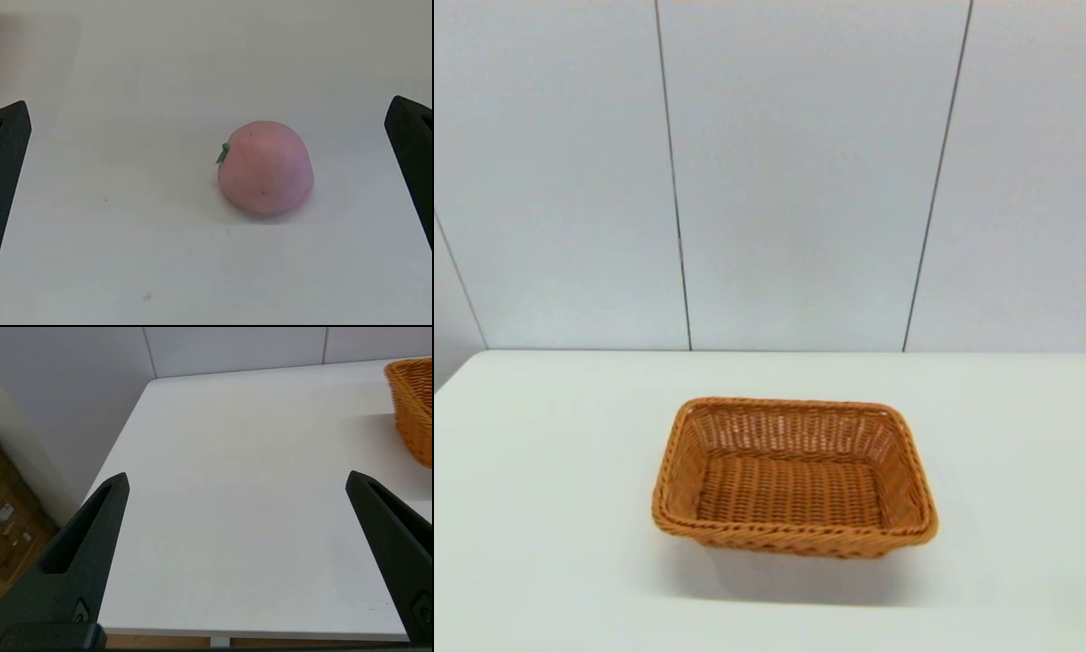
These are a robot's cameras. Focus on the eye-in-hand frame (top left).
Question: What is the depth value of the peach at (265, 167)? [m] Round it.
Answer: It's 0.28 metres away.

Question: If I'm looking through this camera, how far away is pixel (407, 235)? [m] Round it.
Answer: It's 0.30 metres away.

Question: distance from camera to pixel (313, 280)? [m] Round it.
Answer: It's about 0.27 metres away.

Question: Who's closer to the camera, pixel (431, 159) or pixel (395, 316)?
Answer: That would be pixel (431, 159).

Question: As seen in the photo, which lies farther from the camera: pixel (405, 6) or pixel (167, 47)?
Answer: Pixel (405, 6).

